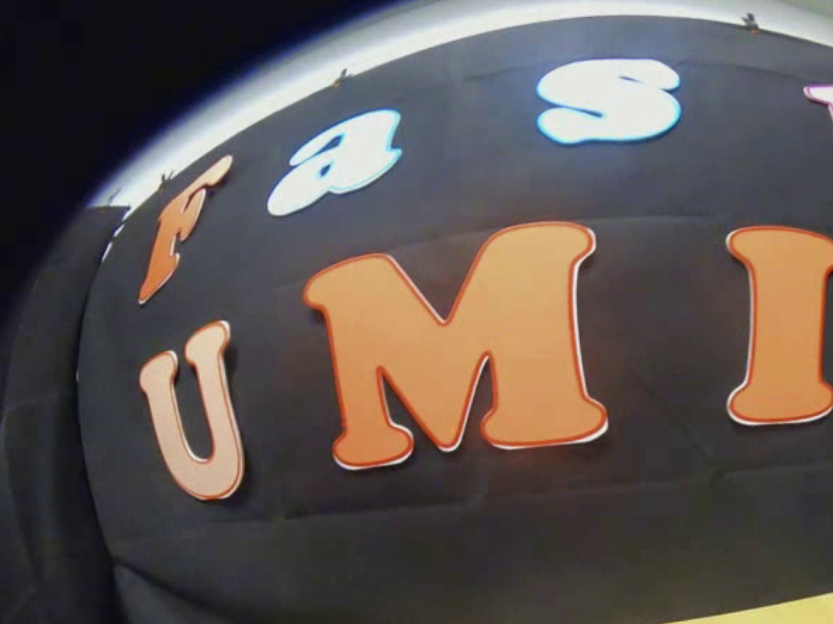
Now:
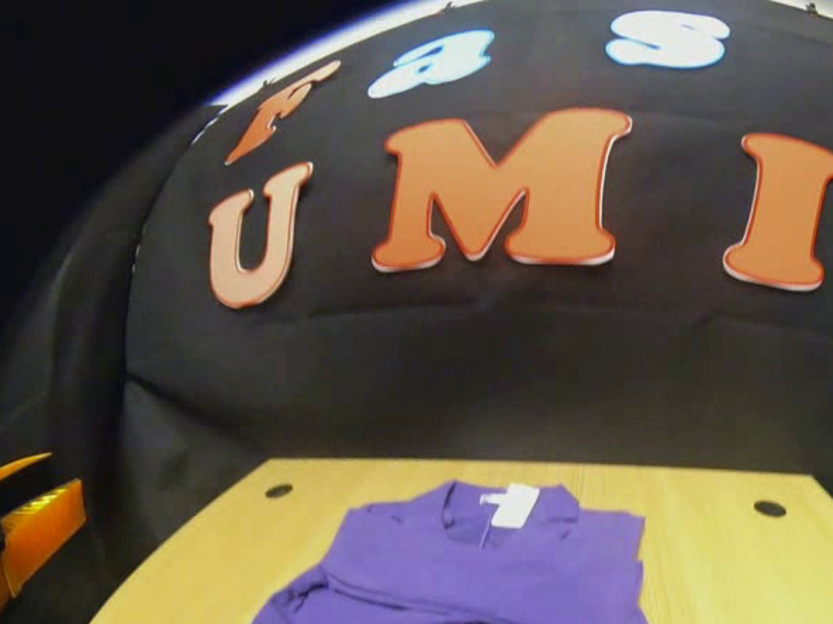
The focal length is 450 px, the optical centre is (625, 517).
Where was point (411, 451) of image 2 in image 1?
out of view
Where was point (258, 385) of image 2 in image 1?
[250, 580]
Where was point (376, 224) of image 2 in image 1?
[326, 404]
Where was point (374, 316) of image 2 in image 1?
[358, 518]
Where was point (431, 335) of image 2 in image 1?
[423, 530]
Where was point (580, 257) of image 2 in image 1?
[570, 437]
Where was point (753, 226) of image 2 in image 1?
[754, 358]
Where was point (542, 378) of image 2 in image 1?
[553, 561]
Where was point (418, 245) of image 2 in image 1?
[381, 437]
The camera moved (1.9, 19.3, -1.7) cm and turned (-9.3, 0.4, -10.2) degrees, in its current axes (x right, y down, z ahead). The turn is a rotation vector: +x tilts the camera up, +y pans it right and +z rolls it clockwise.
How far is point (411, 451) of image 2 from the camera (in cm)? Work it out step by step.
In image 1: out of view, so can't triangulate
Estimated depth ≈ 74.0 cm
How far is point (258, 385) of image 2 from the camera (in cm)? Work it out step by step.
In image 1: (250, 580)
Lens distortion: too large to triangulate
Estimated depth ≈ 60.0 cm
